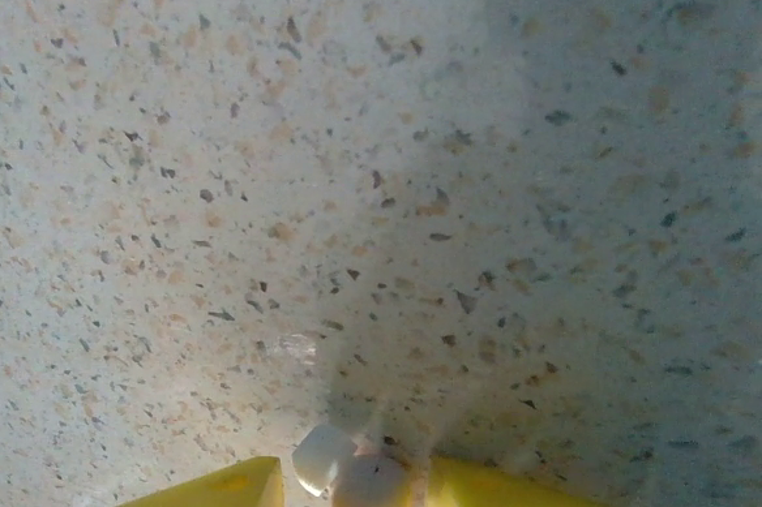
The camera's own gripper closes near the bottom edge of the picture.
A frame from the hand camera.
Distance from the fingertips to the whitish earbud located at <356, 498>: 0.6 centimetres.
